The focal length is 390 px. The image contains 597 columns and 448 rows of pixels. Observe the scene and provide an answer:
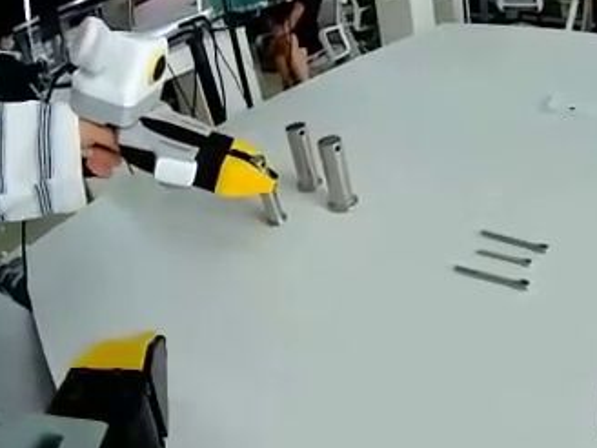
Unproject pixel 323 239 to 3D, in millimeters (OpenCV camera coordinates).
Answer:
(20, 12, 310)

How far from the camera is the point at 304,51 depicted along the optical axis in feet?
7.10

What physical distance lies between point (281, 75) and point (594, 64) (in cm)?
193.6

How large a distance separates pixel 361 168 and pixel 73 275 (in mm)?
325

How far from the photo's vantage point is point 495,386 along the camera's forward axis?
170 millimetres

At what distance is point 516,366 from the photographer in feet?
0.57

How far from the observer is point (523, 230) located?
0.831 feet

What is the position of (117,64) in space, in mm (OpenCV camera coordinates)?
(-138, -109, 243)

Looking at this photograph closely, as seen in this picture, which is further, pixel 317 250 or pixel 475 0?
pixel 475 0

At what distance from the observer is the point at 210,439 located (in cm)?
19.0

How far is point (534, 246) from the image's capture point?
23.7 cm

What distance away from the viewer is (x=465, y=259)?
0.25m

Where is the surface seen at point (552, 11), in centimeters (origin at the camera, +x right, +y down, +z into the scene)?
(305.9, -257.3, 344.2)

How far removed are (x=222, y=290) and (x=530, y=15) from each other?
469.7 cm

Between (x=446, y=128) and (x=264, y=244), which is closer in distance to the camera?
(x=264, y=244)

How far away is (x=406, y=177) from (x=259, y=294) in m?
0.18

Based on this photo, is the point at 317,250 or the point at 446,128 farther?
the point at 446,128

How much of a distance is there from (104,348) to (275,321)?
166mm

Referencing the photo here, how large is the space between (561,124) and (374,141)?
22.7 centimetres

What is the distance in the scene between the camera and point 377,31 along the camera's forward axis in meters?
3.29

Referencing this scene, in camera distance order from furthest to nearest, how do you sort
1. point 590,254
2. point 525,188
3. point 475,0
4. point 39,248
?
point 475,0, point 39,248, point 525,188, point 590,254

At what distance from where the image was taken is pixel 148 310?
289mm

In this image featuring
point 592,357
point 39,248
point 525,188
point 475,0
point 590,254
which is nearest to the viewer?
point 592,357
